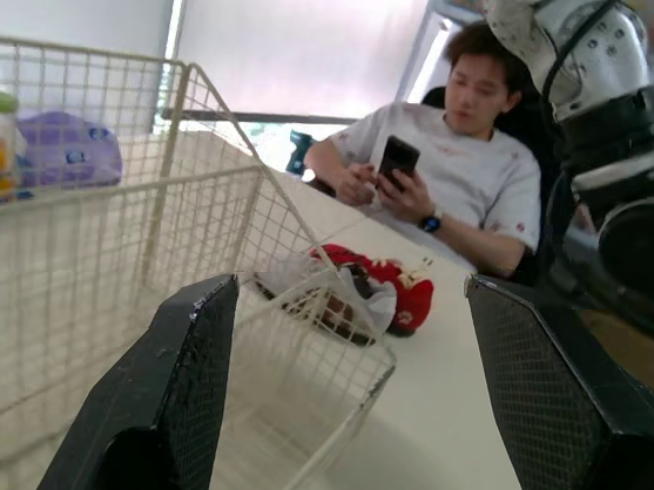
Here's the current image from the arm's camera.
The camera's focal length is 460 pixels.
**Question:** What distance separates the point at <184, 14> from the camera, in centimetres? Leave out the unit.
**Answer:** 103.4

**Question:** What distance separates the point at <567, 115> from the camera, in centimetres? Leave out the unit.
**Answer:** 32.2

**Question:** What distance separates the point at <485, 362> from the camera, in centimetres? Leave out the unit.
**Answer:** 9.8

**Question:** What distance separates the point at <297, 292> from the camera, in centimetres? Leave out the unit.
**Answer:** 28.6

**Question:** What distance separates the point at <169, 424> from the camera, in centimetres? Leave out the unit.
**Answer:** 6.0

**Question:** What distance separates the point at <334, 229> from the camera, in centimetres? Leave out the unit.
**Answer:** 77.4

